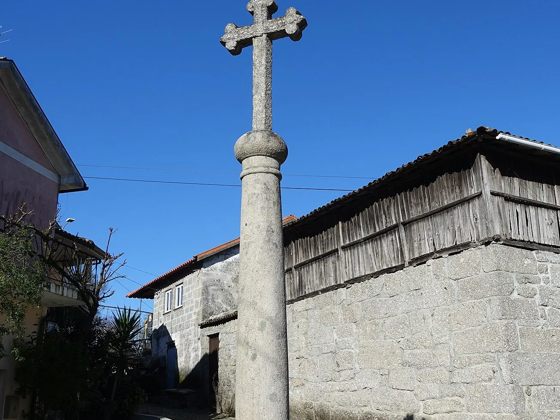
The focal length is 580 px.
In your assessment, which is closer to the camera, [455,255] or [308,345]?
[455,255]

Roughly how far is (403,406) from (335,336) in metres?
2.56

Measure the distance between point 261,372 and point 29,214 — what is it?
945 centimetres

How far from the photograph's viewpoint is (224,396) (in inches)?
672

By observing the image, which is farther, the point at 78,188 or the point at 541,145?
the point at 78,188

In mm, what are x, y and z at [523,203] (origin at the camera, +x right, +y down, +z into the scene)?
(3885, -99, 9070)

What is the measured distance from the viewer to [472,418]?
27.3 feet

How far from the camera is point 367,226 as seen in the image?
457 inches

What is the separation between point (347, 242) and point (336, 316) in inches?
61.7

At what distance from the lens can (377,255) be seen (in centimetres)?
1117

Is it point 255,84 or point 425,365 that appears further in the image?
point 425,365

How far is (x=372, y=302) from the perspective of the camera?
11.1 metres

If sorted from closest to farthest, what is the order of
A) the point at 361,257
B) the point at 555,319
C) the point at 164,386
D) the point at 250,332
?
the point at 250,332, the point at 555,319, the point at 361,257, the point at 164,386

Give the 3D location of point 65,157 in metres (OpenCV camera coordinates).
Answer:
(-4.75, -1.17, 13.29)

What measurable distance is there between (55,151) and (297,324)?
21.9 ft

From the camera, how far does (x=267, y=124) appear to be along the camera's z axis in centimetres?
438

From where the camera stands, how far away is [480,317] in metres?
8.40

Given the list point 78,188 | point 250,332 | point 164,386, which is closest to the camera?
point 250,332

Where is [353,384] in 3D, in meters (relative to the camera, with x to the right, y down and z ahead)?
(1.45, 3.45, 11.38)

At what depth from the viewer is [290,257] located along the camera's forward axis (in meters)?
14.3

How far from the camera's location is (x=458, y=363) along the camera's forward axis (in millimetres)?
8723

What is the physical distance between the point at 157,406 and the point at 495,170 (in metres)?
15.3

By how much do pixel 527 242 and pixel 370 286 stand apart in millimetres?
3306
